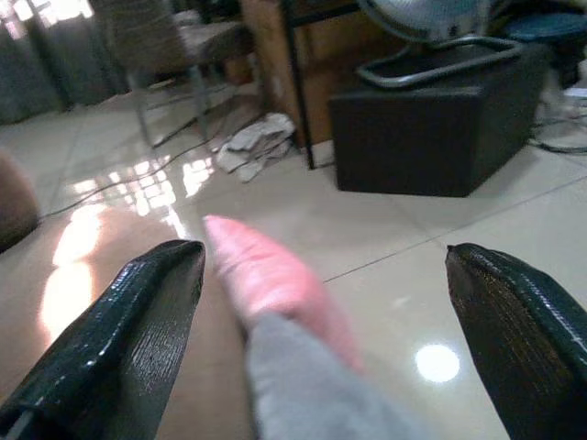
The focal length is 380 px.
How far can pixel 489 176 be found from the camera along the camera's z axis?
1.10 metres

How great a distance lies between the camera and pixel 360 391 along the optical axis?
0.38 m

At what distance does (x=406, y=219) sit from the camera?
1.03 meters

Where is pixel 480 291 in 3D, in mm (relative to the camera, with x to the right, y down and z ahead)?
(42, 16, 86)

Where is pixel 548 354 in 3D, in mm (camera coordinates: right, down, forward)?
(42, 22, 63)

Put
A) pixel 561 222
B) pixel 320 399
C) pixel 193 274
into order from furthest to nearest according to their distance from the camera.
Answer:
pixel 561 222 > pixel 320 399 > pixel 193 274

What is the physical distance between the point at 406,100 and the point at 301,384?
77.8cm

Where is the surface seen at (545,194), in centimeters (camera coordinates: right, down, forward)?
(67.1, -7.8, 101.2)

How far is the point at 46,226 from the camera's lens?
635 mm

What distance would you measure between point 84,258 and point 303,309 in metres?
0.29

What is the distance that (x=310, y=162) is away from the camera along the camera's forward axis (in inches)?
51.63

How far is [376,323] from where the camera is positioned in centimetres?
80.5

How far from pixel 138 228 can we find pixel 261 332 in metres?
0.27

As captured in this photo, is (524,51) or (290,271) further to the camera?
(524,51)

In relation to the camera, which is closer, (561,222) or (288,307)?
(288,307)

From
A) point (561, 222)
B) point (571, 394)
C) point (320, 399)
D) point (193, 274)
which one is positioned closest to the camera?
point (571, 394)

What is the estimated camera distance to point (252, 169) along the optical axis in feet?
4.51

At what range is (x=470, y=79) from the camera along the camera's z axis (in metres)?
0.92

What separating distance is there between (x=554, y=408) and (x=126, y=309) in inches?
2.87

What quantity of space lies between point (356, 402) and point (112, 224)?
0.43 metres

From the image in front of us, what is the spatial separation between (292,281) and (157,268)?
0.40m

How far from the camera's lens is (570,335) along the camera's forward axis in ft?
0.20
